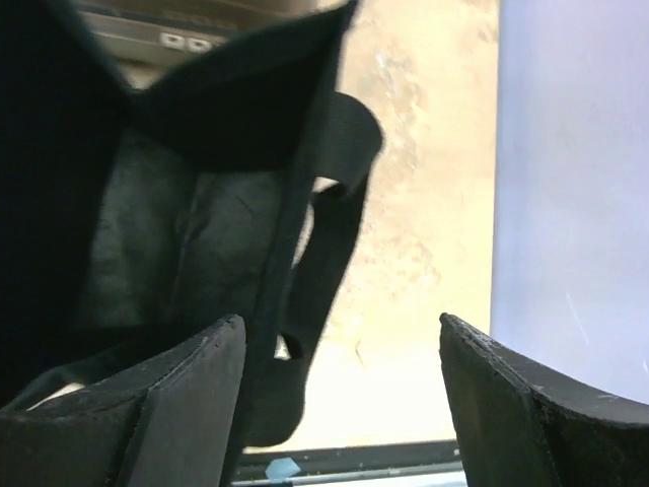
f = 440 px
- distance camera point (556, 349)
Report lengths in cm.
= 45.9
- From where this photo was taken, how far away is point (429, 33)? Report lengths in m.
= 0.528
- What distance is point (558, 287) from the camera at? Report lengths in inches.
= 18.2
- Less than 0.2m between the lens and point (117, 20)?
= no
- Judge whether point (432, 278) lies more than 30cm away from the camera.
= yes
